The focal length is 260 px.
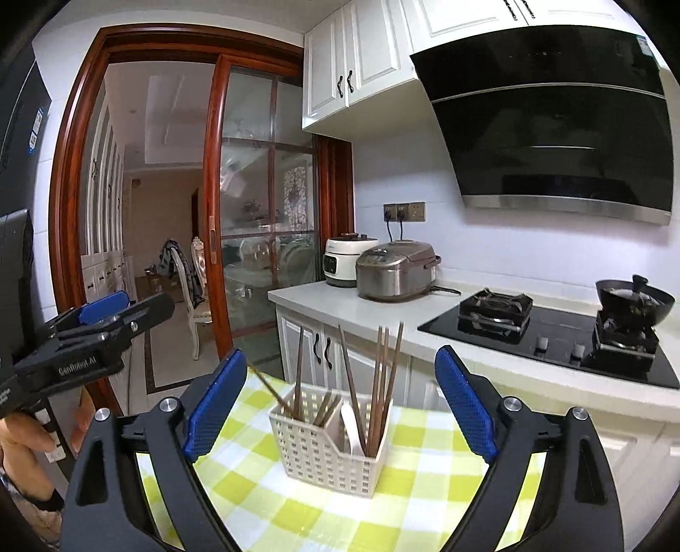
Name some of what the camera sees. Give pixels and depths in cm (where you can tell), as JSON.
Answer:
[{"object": "white spoon", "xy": [354, 429], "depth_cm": 31.9}, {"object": "green-and-white checked tablecloth", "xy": [425, 505]}, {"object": "white perforated utensil basket", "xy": [330, 450], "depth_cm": 27.8}]

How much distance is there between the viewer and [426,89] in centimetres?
70.4

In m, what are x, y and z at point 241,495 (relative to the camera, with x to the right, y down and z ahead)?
(-0.152, 0.327, 0.277)

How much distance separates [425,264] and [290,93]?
128.1cm

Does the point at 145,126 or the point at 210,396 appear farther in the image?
the point at 145,126

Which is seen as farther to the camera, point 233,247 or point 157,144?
point 157,144

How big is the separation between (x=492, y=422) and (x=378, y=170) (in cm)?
145.0

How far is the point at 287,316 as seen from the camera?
115.7 centimetres

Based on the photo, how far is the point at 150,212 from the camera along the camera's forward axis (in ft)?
12.995

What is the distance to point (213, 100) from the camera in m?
0.968

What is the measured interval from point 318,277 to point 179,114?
313.8 centimetres

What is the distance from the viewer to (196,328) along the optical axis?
2090 mm

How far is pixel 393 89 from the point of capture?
78.6 cm

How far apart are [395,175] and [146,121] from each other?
3.244m

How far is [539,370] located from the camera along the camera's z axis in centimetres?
41.0

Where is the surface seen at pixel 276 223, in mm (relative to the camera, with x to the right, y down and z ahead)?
(-354, -316, 1383)

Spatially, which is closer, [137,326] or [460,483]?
[137,326]

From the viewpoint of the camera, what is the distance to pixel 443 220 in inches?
44.07
